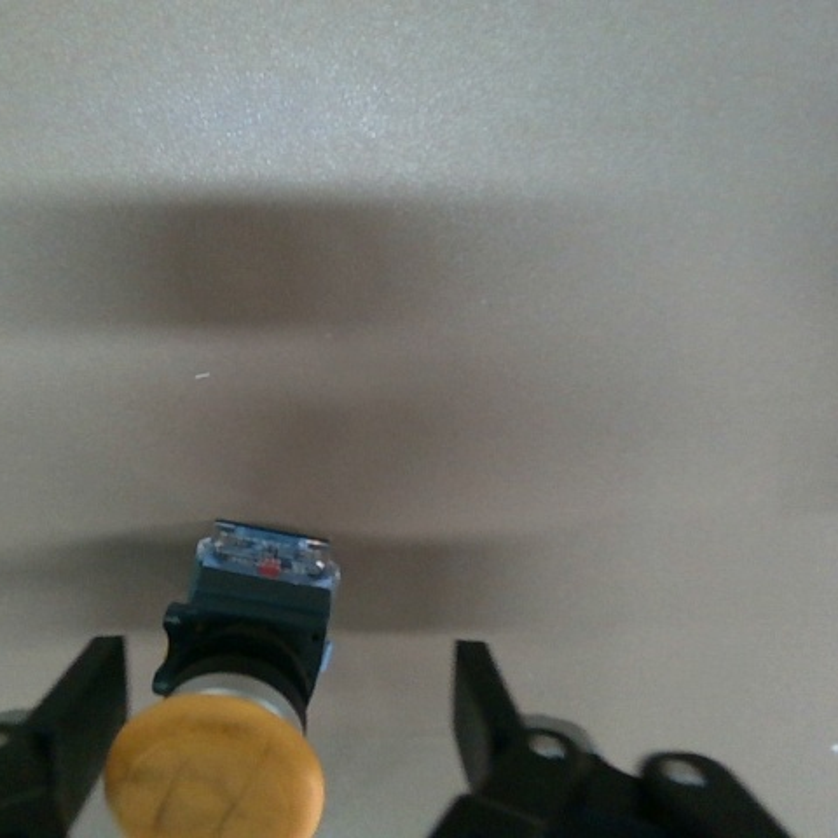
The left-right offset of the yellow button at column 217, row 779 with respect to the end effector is 1.0 cm left.
